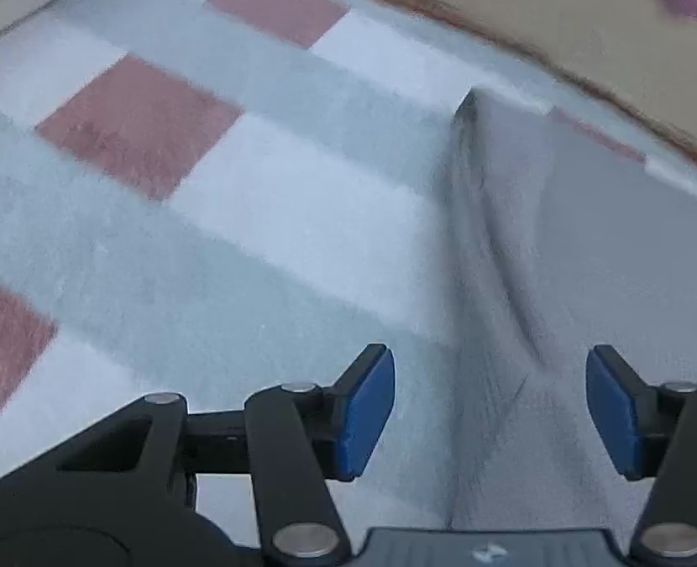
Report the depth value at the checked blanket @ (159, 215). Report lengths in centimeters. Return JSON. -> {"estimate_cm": 22.1}
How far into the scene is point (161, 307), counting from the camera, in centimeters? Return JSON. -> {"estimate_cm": 19.9}
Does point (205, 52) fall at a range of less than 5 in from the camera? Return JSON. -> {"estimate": false}
